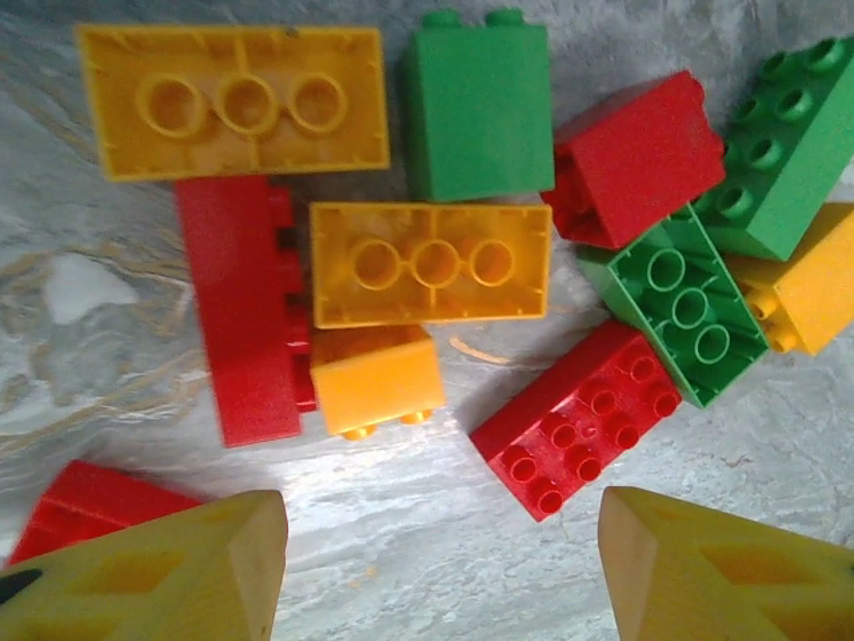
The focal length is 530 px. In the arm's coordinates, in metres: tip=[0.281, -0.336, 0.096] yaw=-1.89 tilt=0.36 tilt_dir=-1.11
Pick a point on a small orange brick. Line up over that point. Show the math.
Small orange brick: at (376, 381)
Where the gripper would land: (395, 422)
Error right in the image: about -0.004 m
Error up in the image: about 0.011 m
Image right, in the arm's axes = (cos(yaw), sin(yaw)) = (cos(-1.89), sin(-1.89)) = (-0.314, -0.949)
Image up, in the arm's axes = (-sin(yaw), cos(yaw)) = (0.949, -0.314)
Move = error right * image right + error up * image up = -0.004 * (-0.314, -0.949) + 0.011 * (0.949, -0.314) = (0.012, 0.000) m
New position = tip + move = (0.281, -0.336) + (0.012, 0.000) = (0.293, -0.336) m
Distance to move = sqrt(0.012^2 + 0.000^2) = 0.012 m
Lined up before the move (within 0.02 m)? 0.012 < 0.02, so yes
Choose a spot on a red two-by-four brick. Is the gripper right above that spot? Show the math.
Red two-by-four brick: at (573, 421)
Where the gripper would land: (395, 422)
Error right in the image: about 0.059 m
Error up in the image: about -0.011 m
Image right, in the arm's axes = (cos(yaw), sin(yaw)) = (cos(-1.89), sin(-1.89)) = (-0.314, -0.949)
Image up, in the arm's axes = (-sin(yaw), cos(yaw)) = (0.949, -0.314)
Move = error right * image right + error up * image up = 0.059 * (-0.314, -0.949) + (-0.011) * (0.949, -0.314) = (-0.029, -0.053) m
New position = tip + move = (0.281, -0.336) + (-0.029, -0.053) = (0.252, -0.389) m
Distance to move = sqrt((-0.029)^2 + (-0.053)^2) = 0.060 m
Lined up (within 0.02 m)? 0.060 >= 0.02, so no
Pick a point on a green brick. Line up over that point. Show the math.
Green brick: at (683, 310)
Where the gripper would land: (395, 422)
Error right in the image: about 0.097 m
Error up in the image: about 0.022 m
Image right, in the arm's axes = (cos(yaw), sin(yaw)) = (cos(-1.89), sin(-1.89)) = (-0.314, -0.949)
Image up, in the arm's axes = (-sin(yaw), cos(yaw)) = (0.949, -0.314)
Move = error right * image right + error up * image up = 0.097 * (-0.314, -0.949) + 0.022 * (0.949, -0.314) = (-0.010, -0.099) m
New position = tip + move = (0.281, -0.336) + (-0.010, -0.099) = (0.271, -0.435) m
Distance to move = sqrt((-0.010)^2 + (-0.099)^2) = 0.100 m
Lined up before the move (within 0.02 m)? 0.100 >= 0.02, so no
